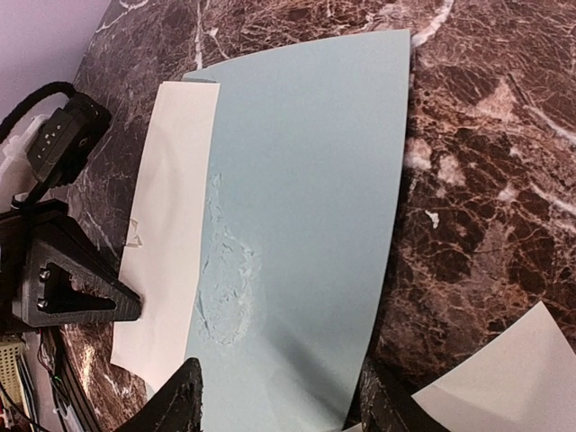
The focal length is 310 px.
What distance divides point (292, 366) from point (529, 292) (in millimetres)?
87

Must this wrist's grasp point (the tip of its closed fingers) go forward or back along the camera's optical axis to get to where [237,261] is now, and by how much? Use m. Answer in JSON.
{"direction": "forward", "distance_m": 0.036}

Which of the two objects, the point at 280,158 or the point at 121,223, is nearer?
the point at 280,158

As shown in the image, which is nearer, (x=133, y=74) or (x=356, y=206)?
(x=356, y=206)

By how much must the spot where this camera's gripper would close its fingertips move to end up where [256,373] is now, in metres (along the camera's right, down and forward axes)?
(-0.010, 0.014, 0.024)

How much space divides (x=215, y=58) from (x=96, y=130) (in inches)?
3.16

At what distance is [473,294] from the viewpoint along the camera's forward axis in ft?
0.258

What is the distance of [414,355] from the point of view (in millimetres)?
87

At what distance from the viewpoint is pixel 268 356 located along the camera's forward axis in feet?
0.379

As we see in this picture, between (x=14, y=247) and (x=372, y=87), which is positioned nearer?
(x=372, y=87)

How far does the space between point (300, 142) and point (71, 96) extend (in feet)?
0.419

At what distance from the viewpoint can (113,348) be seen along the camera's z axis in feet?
0.653

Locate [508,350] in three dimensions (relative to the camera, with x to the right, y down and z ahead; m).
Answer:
(0.068, 0.040, 0.069)

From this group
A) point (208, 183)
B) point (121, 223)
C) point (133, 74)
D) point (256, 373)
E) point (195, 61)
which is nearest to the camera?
point (256, 373)

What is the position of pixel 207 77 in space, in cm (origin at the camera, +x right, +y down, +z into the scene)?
(-4.0, -7.8, 15.8)

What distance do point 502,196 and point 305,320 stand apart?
0.079 m

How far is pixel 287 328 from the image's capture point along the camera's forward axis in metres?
0.112

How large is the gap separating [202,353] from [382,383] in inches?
3.76

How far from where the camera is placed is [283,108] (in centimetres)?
12.4

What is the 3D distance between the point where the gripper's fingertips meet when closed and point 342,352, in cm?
2.3

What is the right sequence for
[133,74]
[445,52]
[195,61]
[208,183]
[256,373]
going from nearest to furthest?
[445,52] → [256,373] → [208,183] → [195,61] → [133,74]

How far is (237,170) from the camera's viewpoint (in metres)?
0.135

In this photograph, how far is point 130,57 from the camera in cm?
23.7

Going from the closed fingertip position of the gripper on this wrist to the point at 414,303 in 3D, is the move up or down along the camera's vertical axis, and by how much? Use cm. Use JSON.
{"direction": "up", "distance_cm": 2.4}

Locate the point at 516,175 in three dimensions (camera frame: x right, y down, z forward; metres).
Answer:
(0.071, -0.013, 0.074)

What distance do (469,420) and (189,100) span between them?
7.73 inches

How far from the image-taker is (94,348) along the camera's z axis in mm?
226
